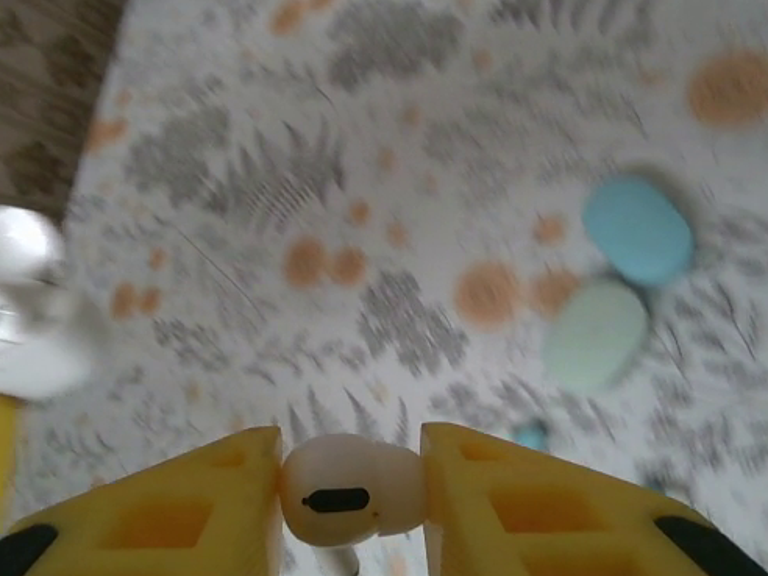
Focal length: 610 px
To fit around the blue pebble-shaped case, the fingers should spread 0.041 m.
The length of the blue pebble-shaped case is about 0.060 m.
